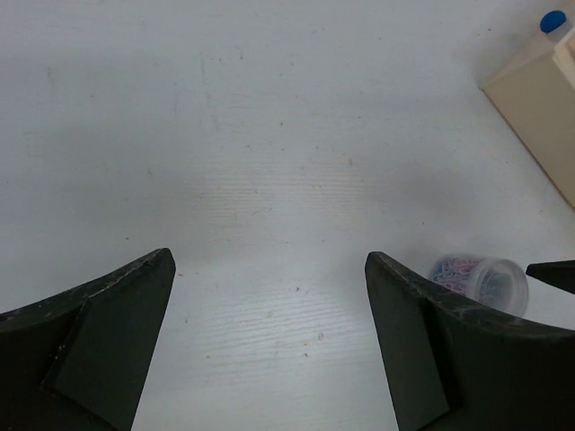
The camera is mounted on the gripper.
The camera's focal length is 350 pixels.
Taking depth into account, the point at (283, 415) and the point at (89, 15) are 0.344 m apart.
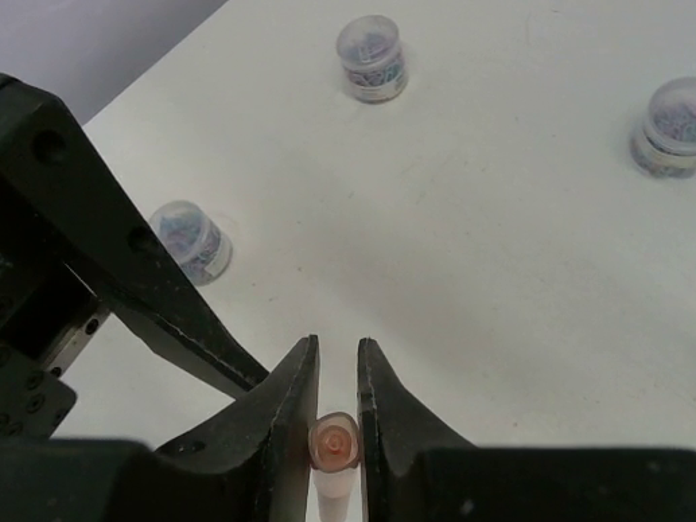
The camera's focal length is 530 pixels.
Taking depth into account, the point at (326, 186) and the point at (446, 256) are 0.134 m apart.
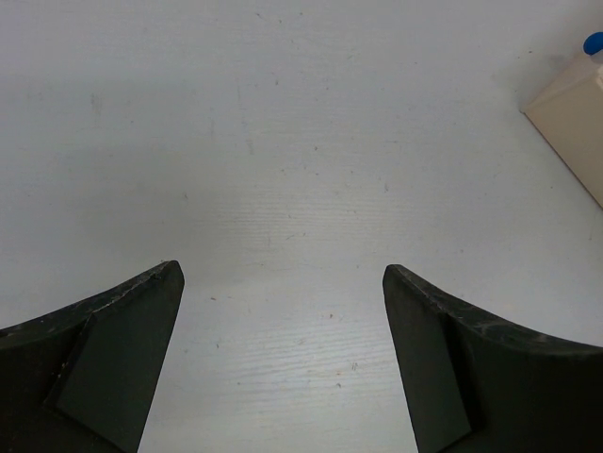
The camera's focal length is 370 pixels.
Taking depth into account, the point at (382, 239) and the point at (549, 43) are 0.268 m apart.
